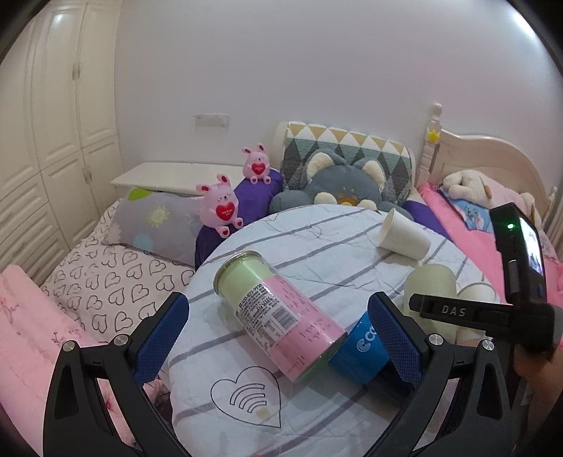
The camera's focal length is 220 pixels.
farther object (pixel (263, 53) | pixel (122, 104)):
pixel (122, 104)
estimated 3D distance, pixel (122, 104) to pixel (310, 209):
1717 millimeters
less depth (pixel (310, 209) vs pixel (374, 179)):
pixel (310, 209)
